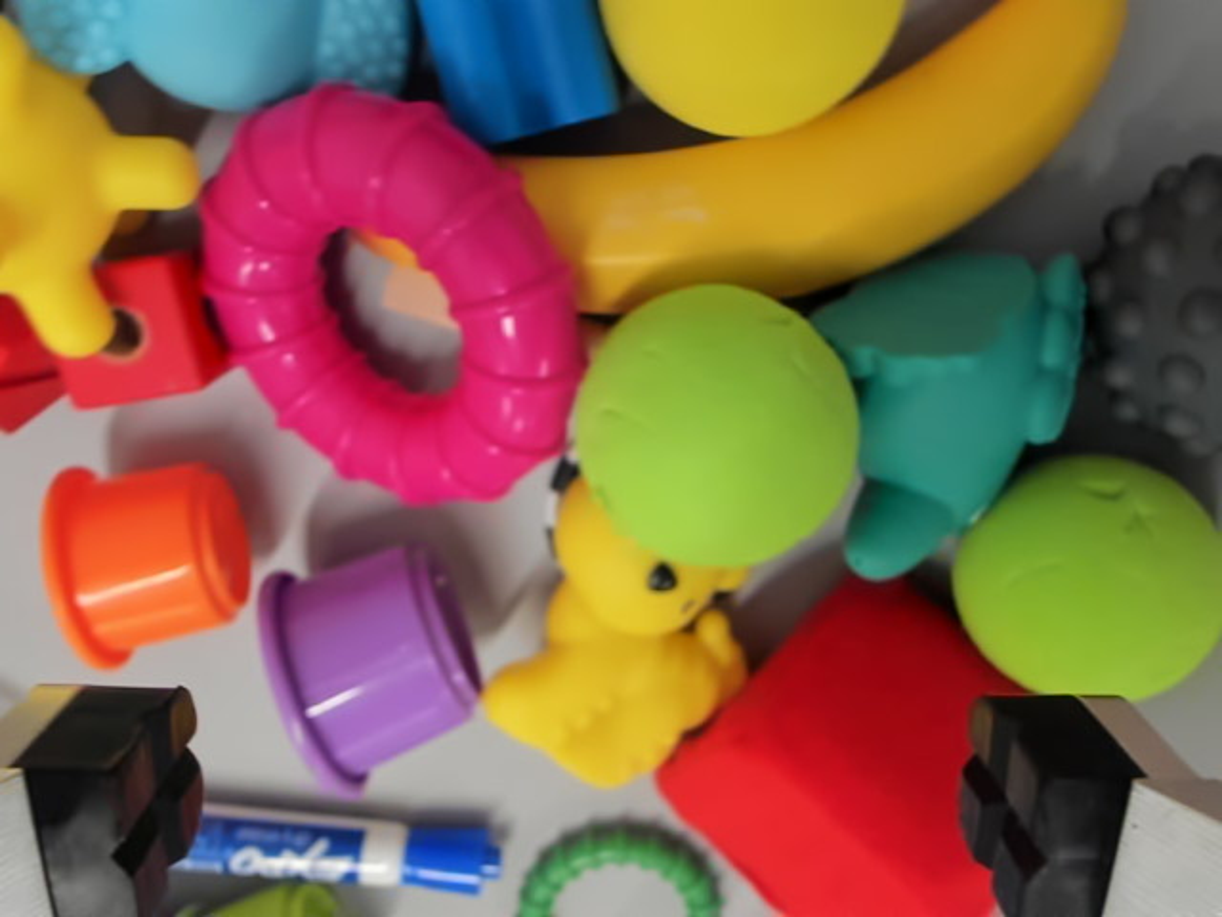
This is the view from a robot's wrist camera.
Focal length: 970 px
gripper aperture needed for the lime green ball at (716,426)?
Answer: It measures about 5.7 cm.
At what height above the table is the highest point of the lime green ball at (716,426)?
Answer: Its top is 7.5 cm up.
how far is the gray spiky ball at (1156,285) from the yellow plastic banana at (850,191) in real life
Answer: The distance is about 6.6 cm.
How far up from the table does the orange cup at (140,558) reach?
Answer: It's 4.8 cm tall.
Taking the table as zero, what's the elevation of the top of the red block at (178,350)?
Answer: Its top is 3.3 cm up.
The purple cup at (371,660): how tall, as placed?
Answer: Its top is 5.6 cm up.
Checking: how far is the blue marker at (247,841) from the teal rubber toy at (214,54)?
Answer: It's about 20.9 cm.
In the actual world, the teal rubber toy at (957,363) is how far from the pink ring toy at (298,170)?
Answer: I'd say 13.7 cm.
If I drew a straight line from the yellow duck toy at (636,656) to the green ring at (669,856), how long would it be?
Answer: Close to 8.2 cm.
